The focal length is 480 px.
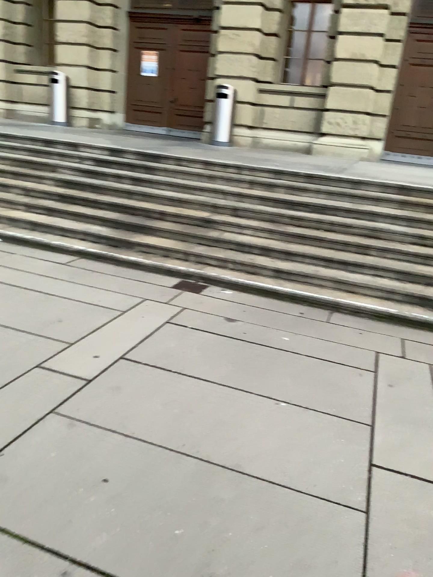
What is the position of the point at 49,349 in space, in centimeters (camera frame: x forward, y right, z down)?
(331, -115, 47)

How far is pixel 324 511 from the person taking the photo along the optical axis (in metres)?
2.12

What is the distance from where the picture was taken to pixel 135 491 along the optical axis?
6.96ft

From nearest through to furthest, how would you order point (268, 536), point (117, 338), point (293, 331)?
point (268, 536), point (117, 338), point (293, 331)

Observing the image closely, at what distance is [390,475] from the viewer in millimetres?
2389

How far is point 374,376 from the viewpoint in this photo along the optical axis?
136 inches

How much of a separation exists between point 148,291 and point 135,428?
7.36 feet

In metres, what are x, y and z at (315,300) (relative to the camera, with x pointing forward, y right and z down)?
(4.84, 1.01, 0.18)

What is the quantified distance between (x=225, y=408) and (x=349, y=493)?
871 mm

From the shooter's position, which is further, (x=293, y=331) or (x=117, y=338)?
(x=293, y=331)

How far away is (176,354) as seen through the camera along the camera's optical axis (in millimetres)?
3471

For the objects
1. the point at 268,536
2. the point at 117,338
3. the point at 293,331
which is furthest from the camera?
the point at 293,331

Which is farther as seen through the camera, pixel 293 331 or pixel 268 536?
pixel 293 331

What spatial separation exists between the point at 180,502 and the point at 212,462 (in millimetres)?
318

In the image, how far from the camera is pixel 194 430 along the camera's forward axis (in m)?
2.61

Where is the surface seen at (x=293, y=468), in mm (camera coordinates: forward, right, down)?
(2377, 385, 929)

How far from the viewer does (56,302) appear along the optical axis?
4.15 m

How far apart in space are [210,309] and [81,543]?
2.73 m

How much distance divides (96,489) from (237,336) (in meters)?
1.97

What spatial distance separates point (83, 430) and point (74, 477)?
36cm

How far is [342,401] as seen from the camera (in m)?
3.06

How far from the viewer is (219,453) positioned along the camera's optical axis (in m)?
2.44
